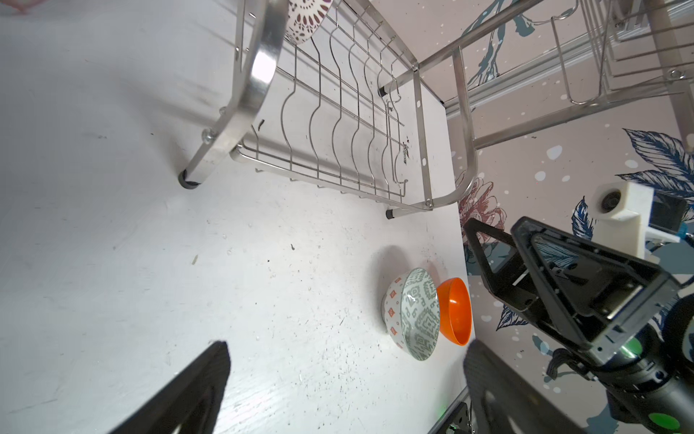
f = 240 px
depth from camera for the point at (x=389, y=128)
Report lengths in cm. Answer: 48.4
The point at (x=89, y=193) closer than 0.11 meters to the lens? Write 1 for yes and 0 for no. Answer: 0
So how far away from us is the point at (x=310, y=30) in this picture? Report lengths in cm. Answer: 21.5
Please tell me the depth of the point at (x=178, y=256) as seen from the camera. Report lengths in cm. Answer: 19.8
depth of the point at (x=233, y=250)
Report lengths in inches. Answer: 9.0
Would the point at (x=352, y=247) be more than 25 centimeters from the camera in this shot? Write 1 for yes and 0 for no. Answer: 1
